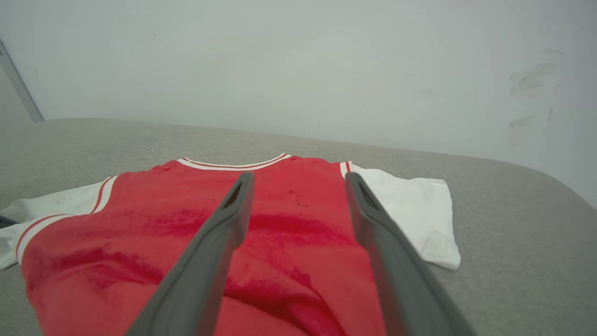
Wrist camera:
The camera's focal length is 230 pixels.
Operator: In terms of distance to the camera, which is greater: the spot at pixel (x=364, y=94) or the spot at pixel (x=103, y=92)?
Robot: the spot at pixel (x=103, y=92)
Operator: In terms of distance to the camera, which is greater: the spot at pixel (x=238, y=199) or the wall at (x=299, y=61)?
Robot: the wall at (x=299, y=61)
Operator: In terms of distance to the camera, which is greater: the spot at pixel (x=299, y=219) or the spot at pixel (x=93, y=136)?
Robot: the spot at pixel (x=93, y=136)
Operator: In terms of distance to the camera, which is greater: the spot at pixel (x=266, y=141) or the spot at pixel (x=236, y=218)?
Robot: the spot at pixel (x=266, y=141)
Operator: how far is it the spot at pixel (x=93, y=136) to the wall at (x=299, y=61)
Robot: 43.2 centimetres
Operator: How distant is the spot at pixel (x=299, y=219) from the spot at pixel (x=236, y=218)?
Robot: 14.0 centimetres
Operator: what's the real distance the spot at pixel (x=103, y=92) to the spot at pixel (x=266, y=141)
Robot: 61.4 centimetres
